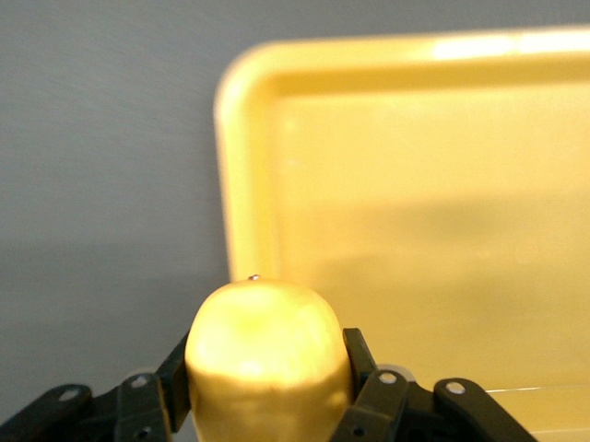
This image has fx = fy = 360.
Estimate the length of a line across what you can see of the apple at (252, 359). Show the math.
Real size ≈ 5.7 cm
Edge pixels: (185, 359), (348, 359)
Apparent size = 348 - 185 = 163 px
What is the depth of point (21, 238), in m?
0.240
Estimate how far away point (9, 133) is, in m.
0.227
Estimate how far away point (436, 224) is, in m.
0.236
